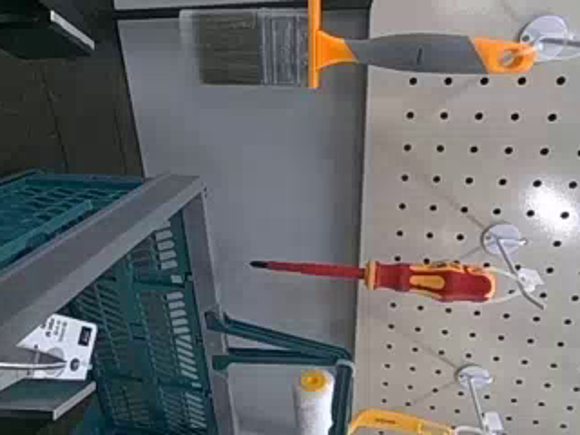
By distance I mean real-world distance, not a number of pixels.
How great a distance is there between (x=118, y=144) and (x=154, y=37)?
0.118m

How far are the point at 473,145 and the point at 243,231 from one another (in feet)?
0.861

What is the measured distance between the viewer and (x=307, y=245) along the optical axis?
0.457 meters

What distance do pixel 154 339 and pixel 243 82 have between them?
23.8 cm

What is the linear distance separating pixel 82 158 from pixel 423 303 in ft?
1.229

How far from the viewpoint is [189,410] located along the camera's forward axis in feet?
1.265

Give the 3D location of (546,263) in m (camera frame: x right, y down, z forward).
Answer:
(0.248, 0.045, 0.373)

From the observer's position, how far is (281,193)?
437 mm

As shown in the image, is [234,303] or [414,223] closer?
[414,223]

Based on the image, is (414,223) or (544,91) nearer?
(544,91)

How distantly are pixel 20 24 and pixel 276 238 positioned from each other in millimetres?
372

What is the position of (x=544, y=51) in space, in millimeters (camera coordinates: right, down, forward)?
(168, -110, 256)

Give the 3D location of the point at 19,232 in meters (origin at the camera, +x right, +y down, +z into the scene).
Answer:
(-0.143, 0.008, 0.208)

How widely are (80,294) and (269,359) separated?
7.08 inches

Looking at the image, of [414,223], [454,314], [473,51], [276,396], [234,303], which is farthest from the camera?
[276,396]

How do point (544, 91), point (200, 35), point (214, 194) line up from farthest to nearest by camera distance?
1. point (214, 194)
2. point (544, 91)
3. point (200, 35)

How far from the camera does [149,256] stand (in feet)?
1.046

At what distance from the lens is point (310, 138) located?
0.405 meters

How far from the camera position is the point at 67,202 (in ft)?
0.841

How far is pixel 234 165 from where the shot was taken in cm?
43.8

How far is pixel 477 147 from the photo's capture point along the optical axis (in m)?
0.347

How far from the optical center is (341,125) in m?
0.394
